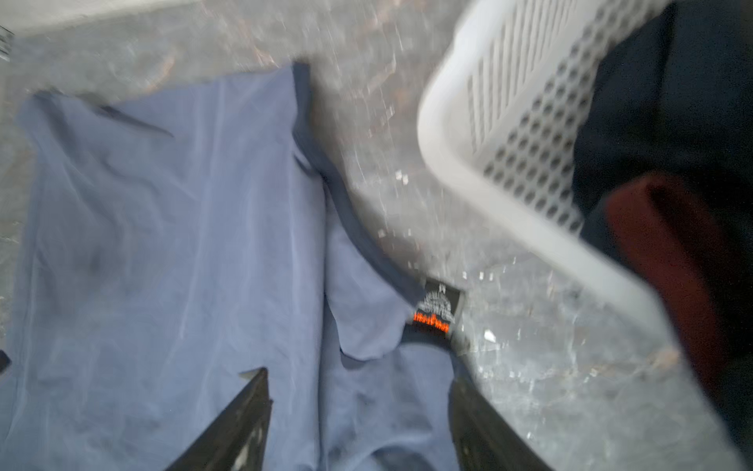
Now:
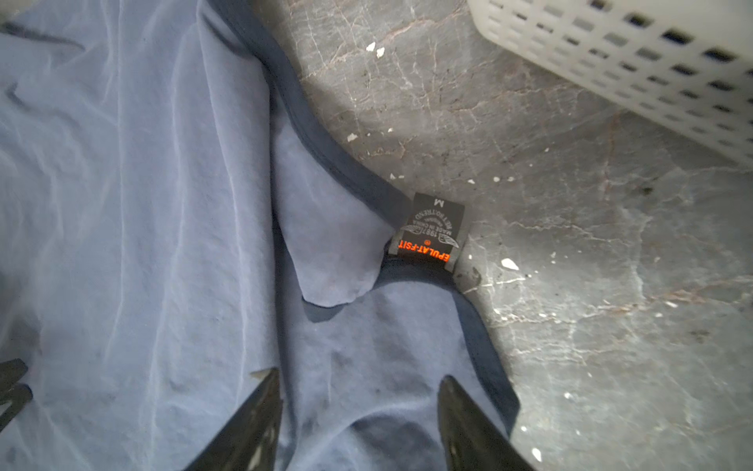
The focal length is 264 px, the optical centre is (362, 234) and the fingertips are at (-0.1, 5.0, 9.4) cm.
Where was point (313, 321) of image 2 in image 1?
[347, 368]
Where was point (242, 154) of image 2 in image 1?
[309, 246]
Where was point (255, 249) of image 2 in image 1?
[312, 313]
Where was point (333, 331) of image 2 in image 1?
[359, 377]
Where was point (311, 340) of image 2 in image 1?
[340, 382]
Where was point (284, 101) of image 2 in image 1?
[336, 207]
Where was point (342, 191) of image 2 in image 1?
[377, 278]
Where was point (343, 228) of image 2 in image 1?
[377, 304]
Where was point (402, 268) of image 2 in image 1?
[415, 334]
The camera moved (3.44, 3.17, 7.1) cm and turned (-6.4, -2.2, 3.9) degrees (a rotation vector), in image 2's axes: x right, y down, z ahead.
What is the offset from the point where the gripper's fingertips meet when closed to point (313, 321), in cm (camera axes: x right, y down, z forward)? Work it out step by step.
Same point in image 1: (347, 368)
Lens distortion: small
Corrected for the turn = (347, 368) rotated by (6.4, 2.2, -3.9) degrees = (365, 333)
Disparity in x = 365 - 313 = 52 px
Pixels from centre = 365 - 362 = 3 px
Depth = (focal length * move right - pixels from centre * move ahead) / disparity = (264 * 3.44 - 3 * 7.1) / 52 = (908.16 - 21.3) / 52 = 886.86 / 52 = 17.1 cm
Right of the camera ≈ -3.1 cm
Down from the camera ≈ 5.2 cm
Offset = (right, down, depth) - fingertips = (-3.1, 5.2, 17.1) - (-0.1, 5.0, 9.4) = (-3.0, 0.2, 7.7) cm
Between the fingers? no
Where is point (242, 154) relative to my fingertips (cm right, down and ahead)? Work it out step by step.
Same point in image 1: (309, 246)
Lens distortion: small
Corrected for the turn = (309, 246) rotated by (6.4, 2.2, -3.9) degrees = (319, 220)
Disparity in x = 319 - 242 = 77 px
Pixels from centre = 319 - 362 = -43 px
Depth = (focal length * move right - pixels from centre * move ahead) / disparity = (264 * 3.44 - (-43) * 7.1) / 77 = (908.16 - (-305.3)) / 77 = 1213.46 / 77 = 15.8 cm
Right of the camera ≈ -7.1 cm
Down from the camera ≈ -4.5 cm
Offset = (right, down, depth) - fingertips = (-7.1, -4.5, 15.8) - (-0.1, 5.0, 9.4) = (-7.0, -9.5, 6.4) cm
Between the fingers? no
